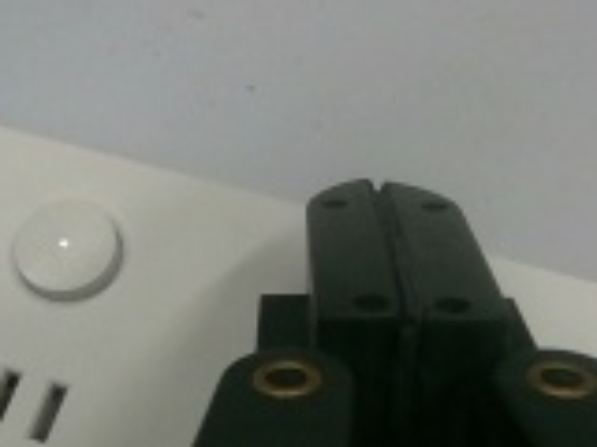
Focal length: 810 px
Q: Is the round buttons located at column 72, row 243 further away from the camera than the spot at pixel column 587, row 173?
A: no
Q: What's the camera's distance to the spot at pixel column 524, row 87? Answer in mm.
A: The depth is 172 mm.
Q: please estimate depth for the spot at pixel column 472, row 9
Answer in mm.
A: About 183 mm from the camera.
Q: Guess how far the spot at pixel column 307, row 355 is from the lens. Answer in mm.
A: Roughly 79 mm from the viewpoint.
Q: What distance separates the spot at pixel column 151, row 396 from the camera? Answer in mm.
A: Somewhere near 104 mm.
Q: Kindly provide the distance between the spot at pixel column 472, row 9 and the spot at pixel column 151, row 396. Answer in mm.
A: About 120 mm.
